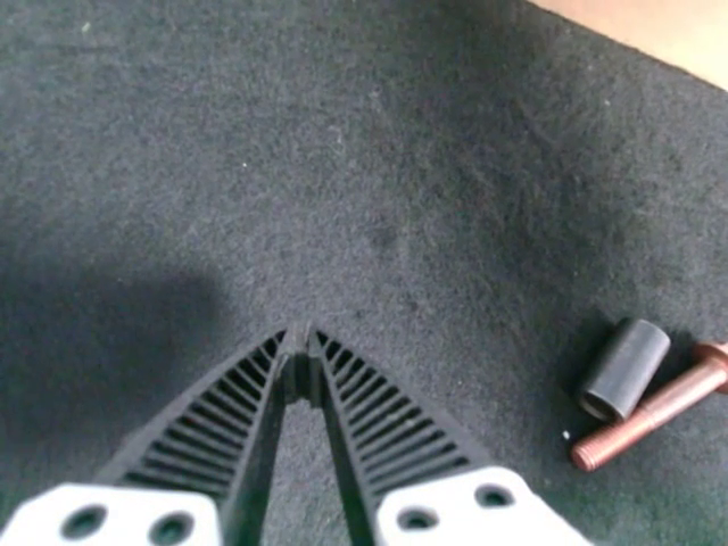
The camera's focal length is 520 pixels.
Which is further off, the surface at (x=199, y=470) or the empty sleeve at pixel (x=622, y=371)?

the empty sleeve at pixel (x=622, y=371)

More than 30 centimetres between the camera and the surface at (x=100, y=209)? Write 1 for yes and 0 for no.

0

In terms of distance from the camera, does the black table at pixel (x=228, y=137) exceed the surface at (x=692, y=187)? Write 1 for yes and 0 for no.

0

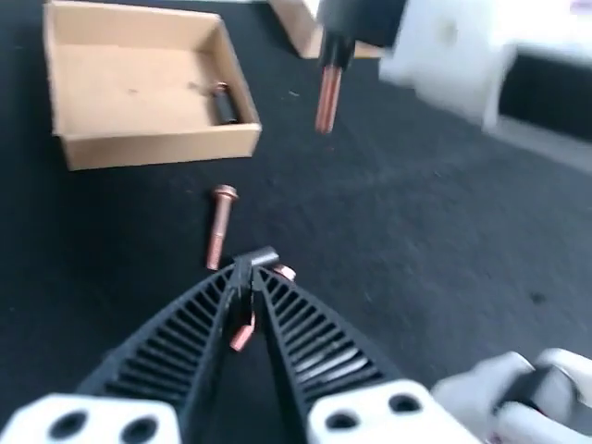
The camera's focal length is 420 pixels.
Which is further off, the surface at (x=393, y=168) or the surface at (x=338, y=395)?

the surface at (x=393, y=168)

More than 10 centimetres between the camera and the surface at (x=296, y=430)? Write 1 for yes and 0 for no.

0

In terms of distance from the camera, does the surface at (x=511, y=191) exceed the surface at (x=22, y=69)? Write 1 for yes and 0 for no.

1

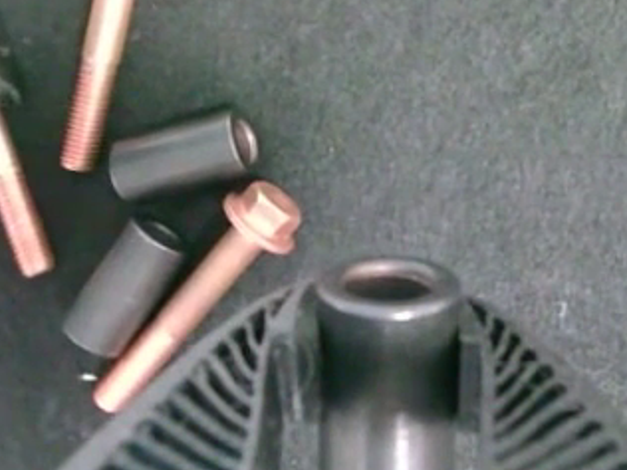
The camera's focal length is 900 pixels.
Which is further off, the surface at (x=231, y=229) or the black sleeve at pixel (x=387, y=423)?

the surface at (x=231, y=229)

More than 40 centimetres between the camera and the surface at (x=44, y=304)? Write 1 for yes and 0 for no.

0

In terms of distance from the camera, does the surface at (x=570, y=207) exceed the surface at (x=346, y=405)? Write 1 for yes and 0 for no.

1

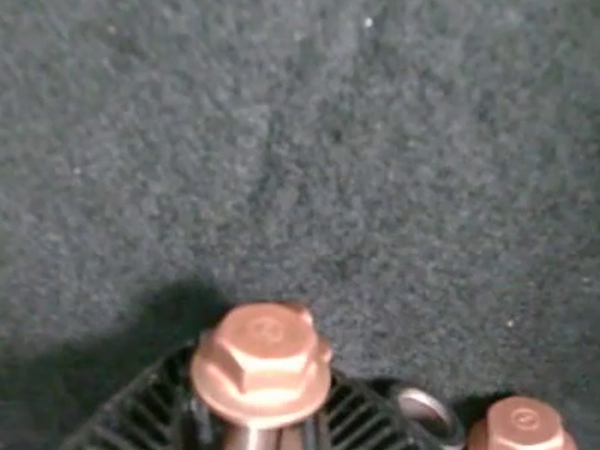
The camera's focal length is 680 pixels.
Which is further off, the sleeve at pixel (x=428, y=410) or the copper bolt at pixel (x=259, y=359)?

the sleeve

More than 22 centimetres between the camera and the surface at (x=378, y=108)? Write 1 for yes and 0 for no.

0

